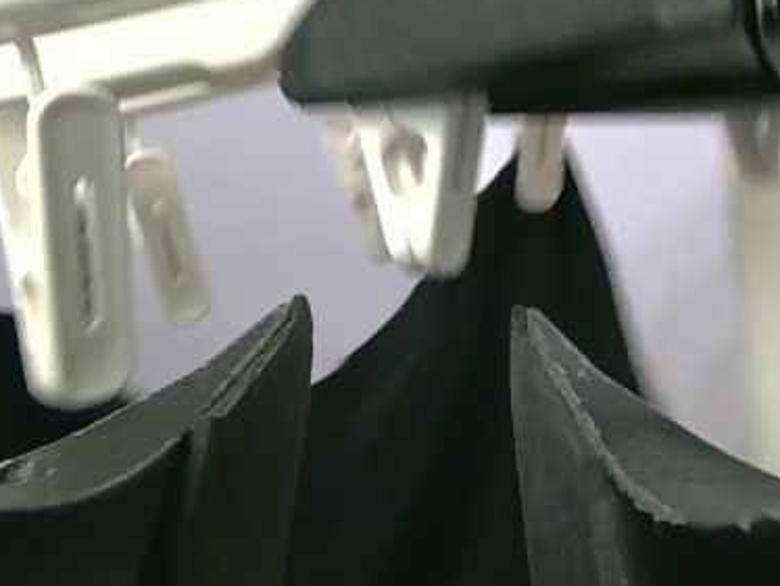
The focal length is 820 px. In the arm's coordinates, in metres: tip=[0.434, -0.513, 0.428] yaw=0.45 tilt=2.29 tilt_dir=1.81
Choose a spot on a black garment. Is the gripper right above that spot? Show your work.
Black garment: at (424, 532)
Where the gripper would land: (408, 323)
Error right in the image ≈ -0.029 m
Error up in the image ≈ 0.145 m (as if seen from straight overhead; perspective puts the point's pixel below the landing spot)
Image right, in the arm's axes = (cos(yaw), sin(yaw)) = (cos(0.45), sin(0.45)) = (0.900, 0.435)
Image up, in the arm's axes = (-sin(yaw), cos(yaw)) = (-0.435, 0.900)
Move = error right × image right + error up × image up = -0.029 × (0.900, 0.435) + 0.145 × (-0.435, 0.900) = (-0.089, 0.118) m
Goal = tip + move = (0.434, -0.513) + (-0.089, 0.118) = (0.345, -0.395) m
Distance to move = √((-0.089)² + 0.118²) = 0.148 m
Lined up (within 0.02 m)? 0.148 ≥ 0.02, so no
